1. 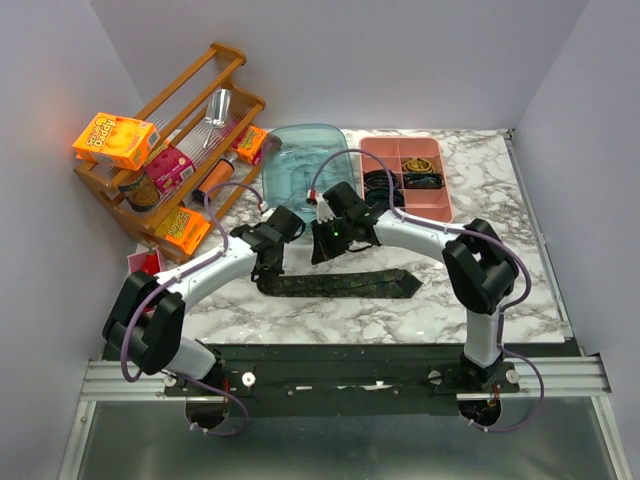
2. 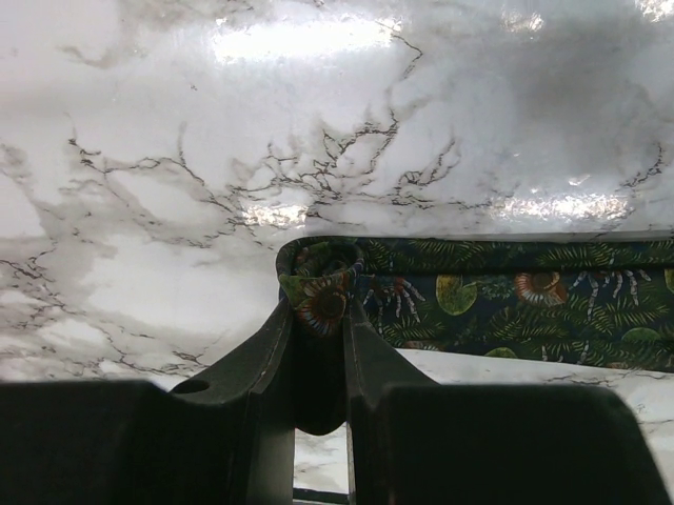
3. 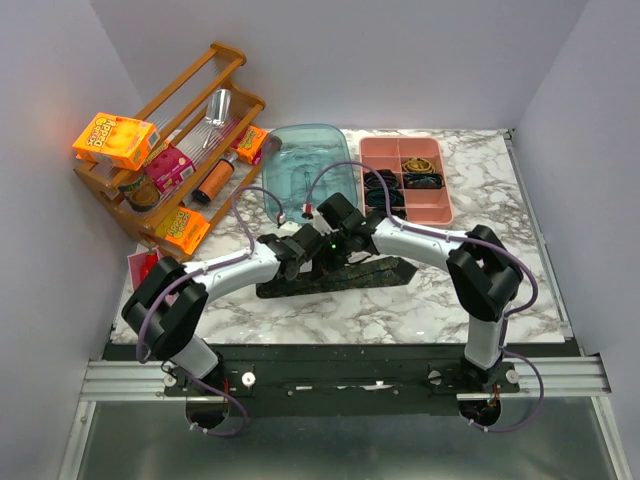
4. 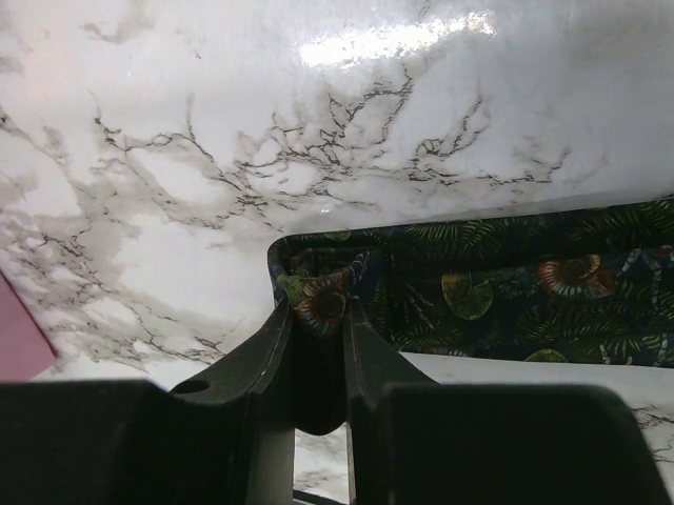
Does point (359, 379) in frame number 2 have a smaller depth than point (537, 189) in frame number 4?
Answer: Yep
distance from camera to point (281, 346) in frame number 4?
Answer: 9.8 centimeters
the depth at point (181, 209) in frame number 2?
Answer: 19.4 centimeters
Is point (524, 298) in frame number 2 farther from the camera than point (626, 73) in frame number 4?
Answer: Yep
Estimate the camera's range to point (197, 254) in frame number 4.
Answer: 20.2 centimeters
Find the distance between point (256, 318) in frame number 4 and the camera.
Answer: 20.5 centimeters
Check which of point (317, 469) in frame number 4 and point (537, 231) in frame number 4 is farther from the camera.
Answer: Point (317, 469) in frame number 4
